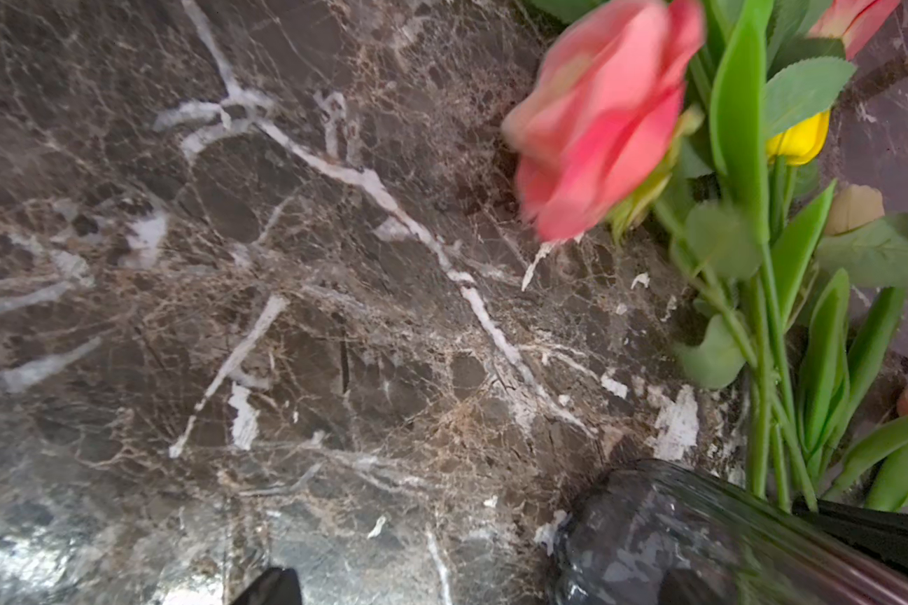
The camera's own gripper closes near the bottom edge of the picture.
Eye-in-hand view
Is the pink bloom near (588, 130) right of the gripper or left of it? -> right
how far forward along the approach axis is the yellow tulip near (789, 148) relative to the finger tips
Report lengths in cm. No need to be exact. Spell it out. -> eighteen centimetres
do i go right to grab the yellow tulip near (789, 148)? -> yes
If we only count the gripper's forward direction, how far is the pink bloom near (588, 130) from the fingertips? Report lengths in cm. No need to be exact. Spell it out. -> ten centimetres
